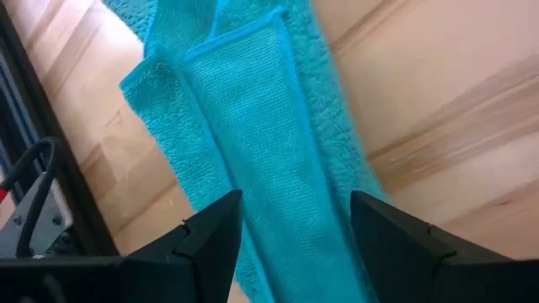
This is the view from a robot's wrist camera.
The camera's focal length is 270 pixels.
how far forward must the claw go to be level with the light blue towel at (231,87)
[centimetres]
5.4 centimeters
Is the gripper more to the left than the light blue towel at (231,87) is? (yes/no)
No
